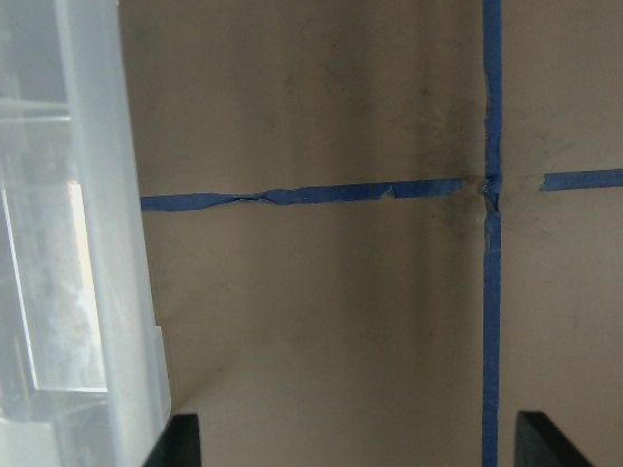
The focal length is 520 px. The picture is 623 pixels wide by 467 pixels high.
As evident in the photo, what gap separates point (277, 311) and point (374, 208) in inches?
3.52

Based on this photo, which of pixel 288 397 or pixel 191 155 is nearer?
pixel 191 155

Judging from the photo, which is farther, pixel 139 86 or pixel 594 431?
pixel 594 431

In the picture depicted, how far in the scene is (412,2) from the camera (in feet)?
0.928

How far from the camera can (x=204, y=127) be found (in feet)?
1.010

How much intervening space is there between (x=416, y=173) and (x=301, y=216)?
0.240ft

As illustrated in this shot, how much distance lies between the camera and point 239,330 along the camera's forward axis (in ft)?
1.094

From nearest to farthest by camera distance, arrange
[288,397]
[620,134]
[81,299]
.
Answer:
[620,134], [81,299], [288,397]

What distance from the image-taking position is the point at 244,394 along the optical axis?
34.3cm

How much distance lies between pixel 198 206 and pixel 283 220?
0.174ft

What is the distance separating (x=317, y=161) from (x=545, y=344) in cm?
18.1

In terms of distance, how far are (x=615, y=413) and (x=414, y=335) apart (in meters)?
0.139

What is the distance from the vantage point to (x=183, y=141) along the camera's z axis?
0.311 meters

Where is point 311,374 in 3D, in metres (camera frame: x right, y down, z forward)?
(0.000, 0.092, 0.336)

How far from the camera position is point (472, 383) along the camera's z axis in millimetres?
328

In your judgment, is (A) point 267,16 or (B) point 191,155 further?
(B) point 191,155

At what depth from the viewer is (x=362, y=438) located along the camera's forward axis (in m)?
0.343

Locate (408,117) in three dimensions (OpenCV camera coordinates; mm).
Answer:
(56, -66, 296)

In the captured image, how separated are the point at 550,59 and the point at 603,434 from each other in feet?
0.776

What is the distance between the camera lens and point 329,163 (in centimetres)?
30.6

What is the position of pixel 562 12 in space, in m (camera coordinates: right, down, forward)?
(0.136, -0.120, 0.277)

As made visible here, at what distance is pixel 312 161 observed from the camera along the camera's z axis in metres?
0.306

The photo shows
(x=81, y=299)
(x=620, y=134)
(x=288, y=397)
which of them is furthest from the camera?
(x=288, y=397)
